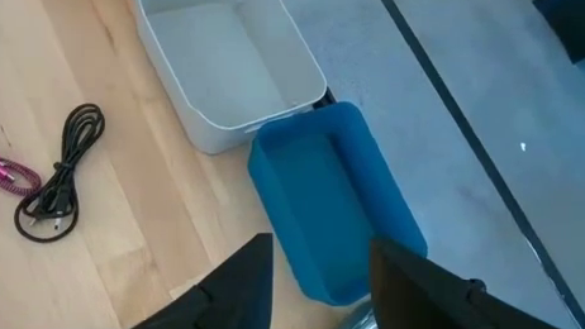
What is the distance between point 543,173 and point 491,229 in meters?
0.48

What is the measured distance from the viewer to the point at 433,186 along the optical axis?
5.343ft

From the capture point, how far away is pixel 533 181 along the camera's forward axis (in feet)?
6.12

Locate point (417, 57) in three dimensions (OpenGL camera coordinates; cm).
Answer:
(55.5, 47.6, -186.5)

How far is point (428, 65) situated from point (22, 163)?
1795 mm

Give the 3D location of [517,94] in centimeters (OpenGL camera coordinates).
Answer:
(110.0, 34.3, -204.1)

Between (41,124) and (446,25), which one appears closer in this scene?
(41,124)

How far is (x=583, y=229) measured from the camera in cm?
187.3

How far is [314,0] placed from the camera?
68.86 inches

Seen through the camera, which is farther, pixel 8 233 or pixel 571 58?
pixel 571 58

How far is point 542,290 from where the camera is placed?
5.412ft

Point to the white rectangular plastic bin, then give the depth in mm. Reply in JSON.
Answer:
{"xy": [220, 49], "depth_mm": 483}

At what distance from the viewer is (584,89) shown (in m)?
2.28

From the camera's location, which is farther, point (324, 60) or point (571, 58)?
point (571, 58)

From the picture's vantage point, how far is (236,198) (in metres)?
0.43

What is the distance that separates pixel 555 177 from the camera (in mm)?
1931

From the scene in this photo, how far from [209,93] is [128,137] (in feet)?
0.33

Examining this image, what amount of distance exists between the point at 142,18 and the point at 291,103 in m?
0.18

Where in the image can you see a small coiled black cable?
(60, 173)

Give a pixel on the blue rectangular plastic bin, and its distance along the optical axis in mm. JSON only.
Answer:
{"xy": [333, 203], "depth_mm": 466}
